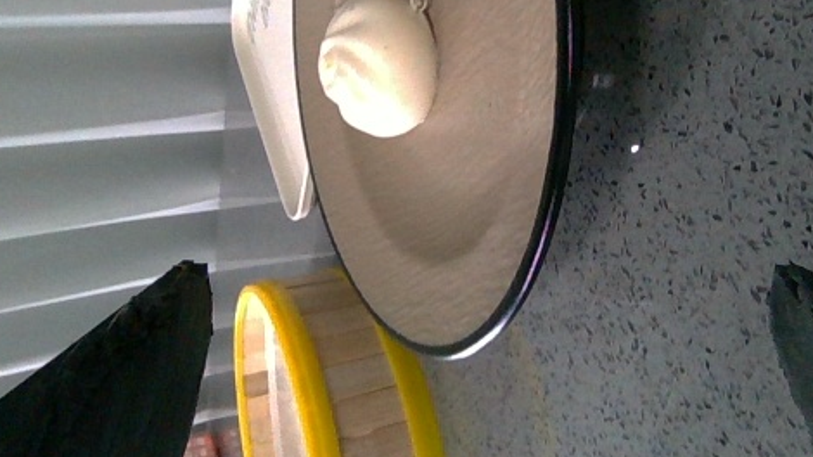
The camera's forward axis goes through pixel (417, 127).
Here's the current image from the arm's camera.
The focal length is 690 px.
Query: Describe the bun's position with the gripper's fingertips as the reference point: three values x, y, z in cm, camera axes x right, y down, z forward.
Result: (-2.2, -4.5, 15.2)
